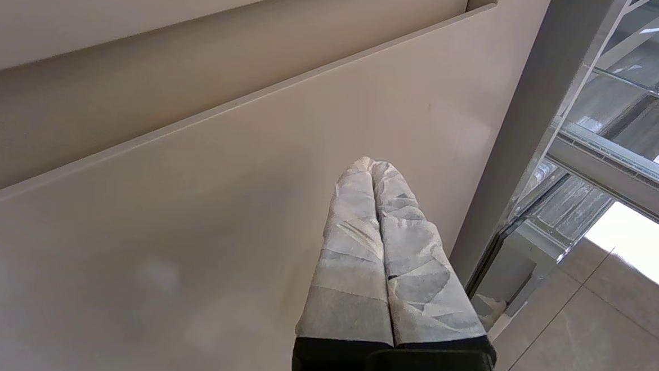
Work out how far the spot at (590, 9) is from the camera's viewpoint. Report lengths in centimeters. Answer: It's about 31.8 centimeters away.
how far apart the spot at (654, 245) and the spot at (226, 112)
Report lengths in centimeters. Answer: That's roughly 161.4 centimeters.
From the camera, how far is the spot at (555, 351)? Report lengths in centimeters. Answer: 104.3 centimeters from the camera.
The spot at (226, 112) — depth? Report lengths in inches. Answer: 6.7 inches.
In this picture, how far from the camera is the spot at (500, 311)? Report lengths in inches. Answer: Looks like 21.8 inches.
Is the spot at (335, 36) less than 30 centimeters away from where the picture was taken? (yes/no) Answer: Yes.
